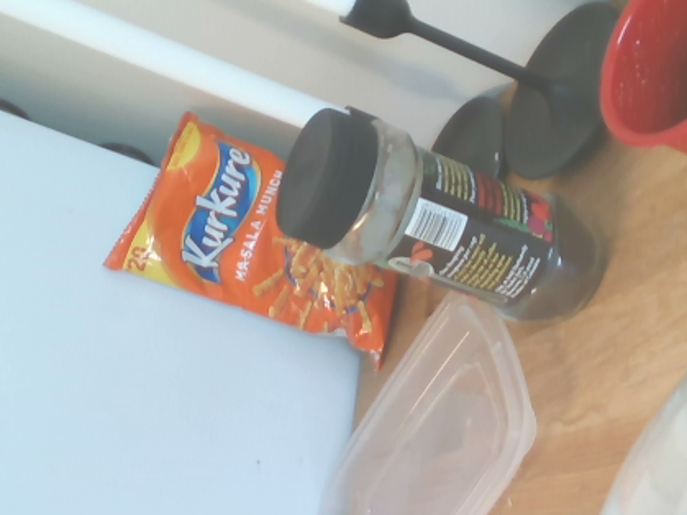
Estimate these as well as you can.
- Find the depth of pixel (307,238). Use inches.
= 18.2
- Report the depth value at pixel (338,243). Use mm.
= 459
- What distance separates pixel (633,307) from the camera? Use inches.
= 18.5
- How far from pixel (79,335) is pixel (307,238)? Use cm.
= 25.7
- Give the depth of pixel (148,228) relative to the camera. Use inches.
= 26.9
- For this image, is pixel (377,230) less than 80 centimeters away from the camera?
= Yes
